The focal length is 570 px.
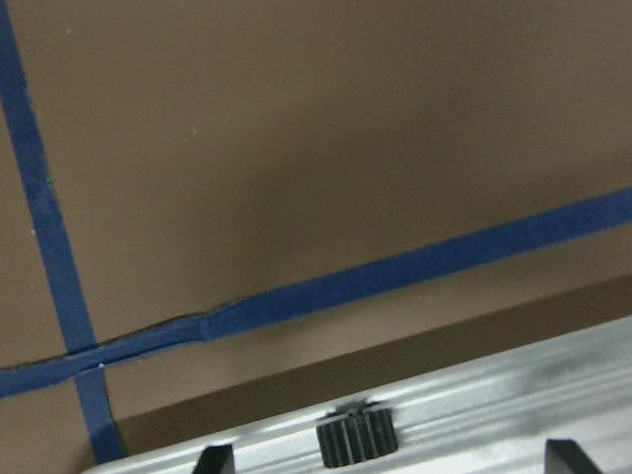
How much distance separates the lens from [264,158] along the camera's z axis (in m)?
0.18

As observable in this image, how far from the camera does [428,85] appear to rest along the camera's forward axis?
0.582 feet

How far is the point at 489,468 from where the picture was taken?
166 millimetres

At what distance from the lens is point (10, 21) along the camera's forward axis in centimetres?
19.6

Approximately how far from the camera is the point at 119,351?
0.603 ft

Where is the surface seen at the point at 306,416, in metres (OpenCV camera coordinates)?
(-0.003, 0.051, 0.162)

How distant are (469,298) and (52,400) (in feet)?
0.44

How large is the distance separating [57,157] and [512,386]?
0.524 feet

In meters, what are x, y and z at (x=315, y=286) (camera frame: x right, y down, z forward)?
(0.000, 0.016, 0.178)

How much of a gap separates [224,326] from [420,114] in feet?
0.29

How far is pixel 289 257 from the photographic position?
0.588 feet

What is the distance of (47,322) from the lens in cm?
18.7

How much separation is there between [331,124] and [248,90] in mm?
28

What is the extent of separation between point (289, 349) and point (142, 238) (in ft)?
0.19

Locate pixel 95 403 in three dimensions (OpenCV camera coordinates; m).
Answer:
(-0.070, 0.053, 0.184)

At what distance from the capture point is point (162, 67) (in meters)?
0.19

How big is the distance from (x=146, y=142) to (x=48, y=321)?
6.5 cm

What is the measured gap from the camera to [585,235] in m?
0.17
